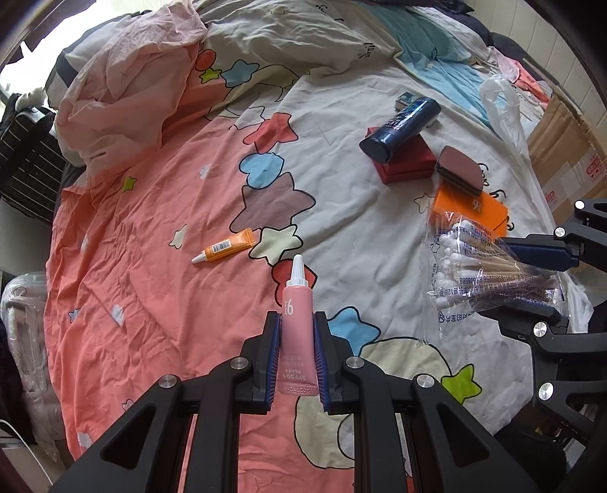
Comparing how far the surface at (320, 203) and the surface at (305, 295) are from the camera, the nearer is the surface at (305, 295).
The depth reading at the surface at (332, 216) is 268 mm.
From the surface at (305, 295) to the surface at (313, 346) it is 26 mm.
